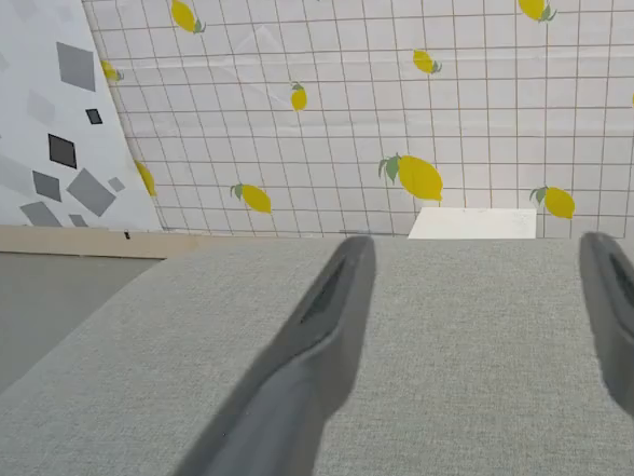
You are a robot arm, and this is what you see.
Q1. Now determine: the spot at pixel x=35, y=7 or the spot at pixel x=135, y=215, which is farther from the camera?
A1. The spot at pixel x=135, y=215

Q2. What depth does the camera see the spot at pixel x=47, y=154 at? Roughly is fine. Don't use digits.
A2. One thousand two hundred thirty-one millimetres

Q3. Guess how far the spot at pixel x=574, y=470 is from the lens. Roughly is fine. Don't use digits.
A3. Two hundred twenty-six millimetres

Q4. What's the z-distance of the spot at pixel x=288, y=352 from the camera? Roughly is fine. Don't use digits.
A4. Eighty-two millimetres

Q5. Find out if the spot at pixel x=125, y=259 is farther than 2000 millimetres from the camera
A5. Nope

Q6. Can you estimate how far the spot at pixel x=35, y=7 is from the spot at pixel x=135, y=215? Roughly is fine. Don't use digits.
A6. Four hundred twenty-seven millimetres

Q7. Is the spot at pixel x=350, y=281 less than 50 millimetres out from the lens?
A7. Nope

Q8. The spot at pixel x=288, y=352 to the spot at pixel x=574, y=470, how far? Roughly is fine. Don't use digits.
A8. Two hundred nine millimetres

